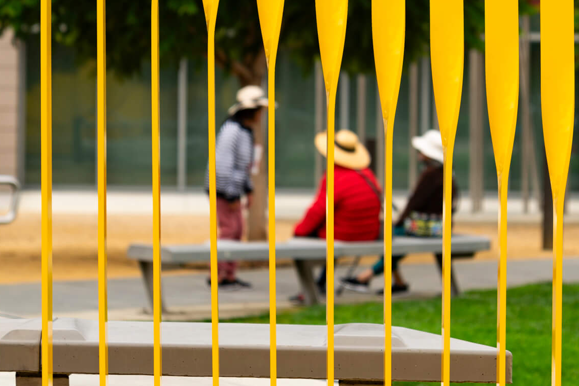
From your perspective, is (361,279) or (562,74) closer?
(562,74)

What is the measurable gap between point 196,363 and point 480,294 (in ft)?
53.5

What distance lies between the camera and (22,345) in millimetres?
6619

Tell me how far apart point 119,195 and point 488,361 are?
55974 millimetres

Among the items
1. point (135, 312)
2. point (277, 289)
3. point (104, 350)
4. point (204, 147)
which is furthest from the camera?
point (204, 147)

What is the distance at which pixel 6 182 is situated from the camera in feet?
60.2

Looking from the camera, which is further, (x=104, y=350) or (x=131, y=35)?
(x=131, y=35)

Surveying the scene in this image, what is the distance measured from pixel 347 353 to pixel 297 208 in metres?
45.8

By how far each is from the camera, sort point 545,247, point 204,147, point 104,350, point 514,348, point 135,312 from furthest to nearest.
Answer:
point 204,147
point 545,247
point 135,312
point 514,348
point 104,350

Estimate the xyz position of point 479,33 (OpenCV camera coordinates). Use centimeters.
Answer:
(189, -159, 2881)

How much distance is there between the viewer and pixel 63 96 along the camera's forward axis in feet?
209

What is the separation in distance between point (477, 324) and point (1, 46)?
44260 millimetres

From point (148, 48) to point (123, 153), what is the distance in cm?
3557

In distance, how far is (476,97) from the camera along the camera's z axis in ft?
154

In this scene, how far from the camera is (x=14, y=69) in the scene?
205 ft

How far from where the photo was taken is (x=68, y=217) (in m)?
44.6

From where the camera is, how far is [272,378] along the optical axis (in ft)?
15.7

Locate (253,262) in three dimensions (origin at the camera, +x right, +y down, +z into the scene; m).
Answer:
(-0.36, 0.70, 29.09)

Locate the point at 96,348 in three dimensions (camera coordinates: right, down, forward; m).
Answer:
(-0.44, 0.35, 6.59)

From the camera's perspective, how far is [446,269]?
4241 millimetres

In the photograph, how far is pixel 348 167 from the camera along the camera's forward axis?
69.8 feet

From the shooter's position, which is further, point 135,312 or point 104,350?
point 135,312

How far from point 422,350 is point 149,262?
12987 millimetres
